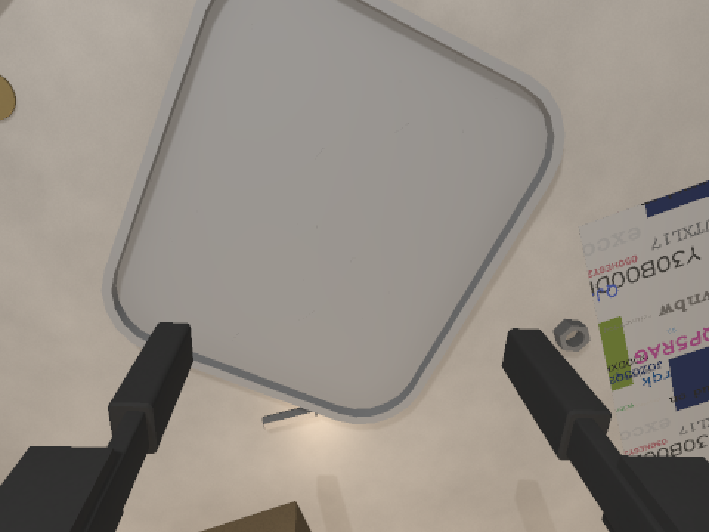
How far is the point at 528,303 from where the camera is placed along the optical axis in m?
0.300

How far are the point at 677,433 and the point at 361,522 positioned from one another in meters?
0.211

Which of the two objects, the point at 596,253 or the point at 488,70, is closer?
the point at 488,70

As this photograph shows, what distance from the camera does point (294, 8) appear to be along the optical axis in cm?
23.0

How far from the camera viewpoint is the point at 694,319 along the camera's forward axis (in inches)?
12.41

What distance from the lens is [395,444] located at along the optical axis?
32.7 centimetres

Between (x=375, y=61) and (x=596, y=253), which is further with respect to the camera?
(x=596, y=253)

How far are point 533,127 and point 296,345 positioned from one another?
16.9cm

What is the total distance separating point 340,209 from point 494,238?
0.084 meters

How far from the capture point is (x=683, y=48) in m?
0.259

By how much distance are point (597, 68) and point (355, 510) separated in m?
0.296

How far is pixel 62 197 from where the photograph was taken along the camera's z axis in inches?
9.86

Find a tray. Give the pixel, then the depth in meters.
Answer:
(328, 198), 0.263 meters

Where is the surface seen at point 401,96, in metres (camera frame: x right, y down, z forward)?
(0.022, -0.081, 0.249)

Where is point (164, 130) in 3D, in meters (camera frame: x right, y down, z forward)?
(-0.090, -0.064, 0.237)

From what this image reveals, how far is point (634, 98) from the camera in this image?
265 mm

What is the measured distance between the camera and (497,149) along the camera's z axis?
0.263 m

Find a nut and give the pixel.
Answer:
(573, 342)
